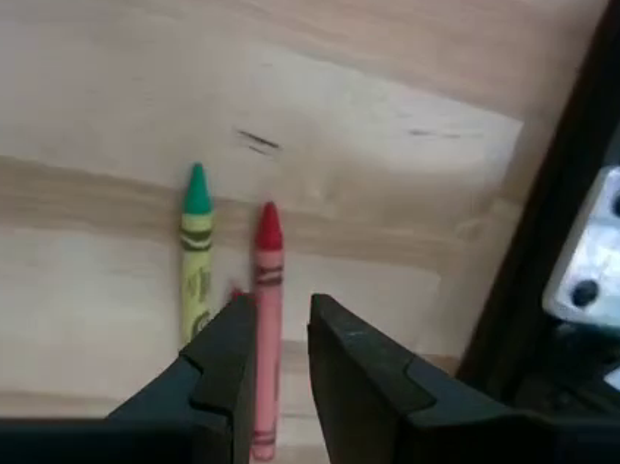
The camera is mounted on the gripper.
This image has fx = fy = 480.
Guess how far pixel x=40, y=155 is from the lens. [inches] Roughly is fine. 5 in.
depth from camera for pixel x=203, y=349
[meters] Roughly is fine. It's roughly 0.07 m from the lens.
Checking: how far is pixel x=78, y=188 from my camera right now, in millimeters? The camera is 126 mm from pixel x=78, y=188.
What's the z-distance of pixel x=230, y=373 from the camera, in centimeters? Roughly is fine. 7 cm or so.
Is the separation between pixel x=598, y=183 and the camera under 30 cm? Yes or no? yes
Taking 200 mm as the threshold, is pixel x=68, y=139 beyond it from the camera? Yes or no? no
